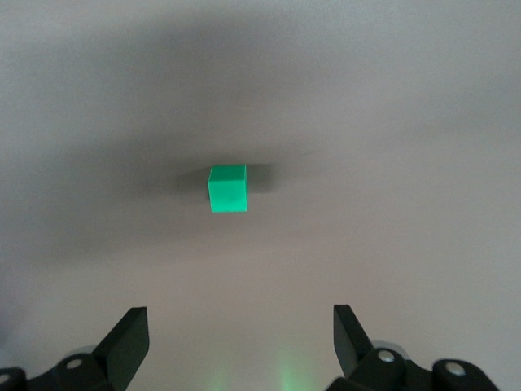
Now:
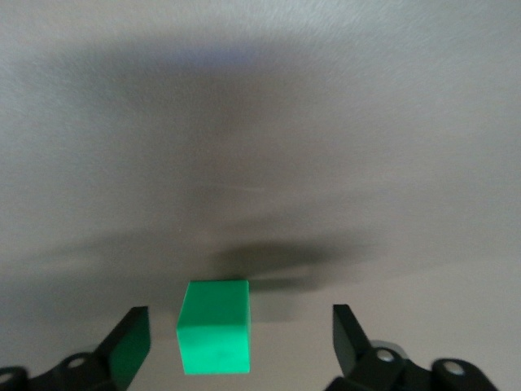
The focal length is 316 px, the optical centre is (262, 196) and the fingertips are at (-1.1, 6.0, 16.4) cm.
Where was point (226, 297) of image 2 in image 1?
[233, 170]
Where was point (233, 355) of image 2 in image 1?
[237, 199]
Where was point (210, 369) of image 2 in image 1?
[225, 208]
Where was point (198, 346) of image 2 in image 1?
[219, 193]
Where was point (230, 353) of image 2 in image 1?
[236, 198]
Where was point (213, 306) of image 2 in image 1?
[227, 173]
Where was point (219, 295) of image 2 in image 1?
[230, 169]
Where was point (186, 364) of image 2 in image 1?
[212, 204]
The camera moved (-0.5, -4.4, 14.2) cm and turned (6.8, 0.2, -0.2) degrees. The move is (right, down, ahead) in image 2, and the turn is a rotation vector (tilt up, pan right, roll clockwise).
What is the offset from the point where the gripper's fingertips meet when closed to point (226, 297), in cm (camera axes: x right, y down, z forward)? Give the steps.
Same point in image 1: (233, 170)
Lens distortion: small
Corrected for the turn = (233, 170) rotated by (-6.8, -0.2, 0.2) degrees = (232, 207)
Parallax in y = 207 - 297 = -90 px
Pixels from centre = 207 - 196 = 11 px
Depth = (focal length * move down - pixels from centre * move ahead) / parallax = (316 * (-4.4) - 11 * 14.2) / (-90) = (-1390.4 - 156.2) / (-90) = -1546.6 / (-90) = 17.2 cm
Right of the camera = (x - centre x) * depth / focal length = (226 - 262) * 17.2 / 316 = -2.0 cm
Down from the camera = (y - centre y) * depth / focal length = (297 - 196) * 17.2 / 316 = 5.5 cm
Offset = (right, down, depth) - fingertips = (-2.0, 5.5, 17.2) - (-1.1, 6.0, 16.4) = (-0.9, -0.5, 0.8) cm
Between the fingers? maybe
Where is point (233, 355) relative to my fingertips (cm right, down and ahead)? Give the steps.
Same point in image 1: (237, 199)
Lens distortion: small
Corrected for the turn = (237, 199) rotated by (-6.8, -0.2, 0.2) degrees = (236, 237)
Parallax in y = 237 - 355 = -118 px
Pixels from centre = 237 - 196 = 41 px
Depth = (focal length * move down - pixels from centre * move ahead) / parallax = (316 * (-4.4) - 41 * 14.2) / (-118) = (-1390.4 - 582.2) / (-118) = -1972.6 / (-118) = 16.7 cm
Right of the camera = (x - centre x) * depth / focal length = (233 - 262) * 16.7 / 316 = -1.5 cm
Down from the camera = (y - centre y) * depth / focal length = (355 - 196) * 16.7 / 316 = 8.4 cm
Offset = (right, down, depth) - fingertips = (-1.5, 8.4, 16.7) - (-1.1, 6.0, 16.4) = (-0.4, 2.4, 0.3) cm
Between the fingers? no
